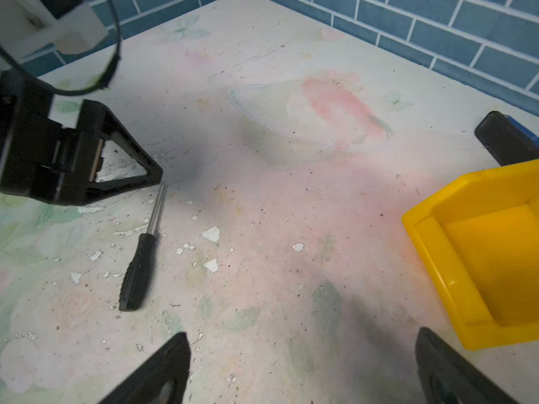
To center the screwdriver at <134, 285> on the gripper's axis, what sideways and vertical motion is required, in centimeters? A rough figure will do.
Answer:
16 left, then 8 down
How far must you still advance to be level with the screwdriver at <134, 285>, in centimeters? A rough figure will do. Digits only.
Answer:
11
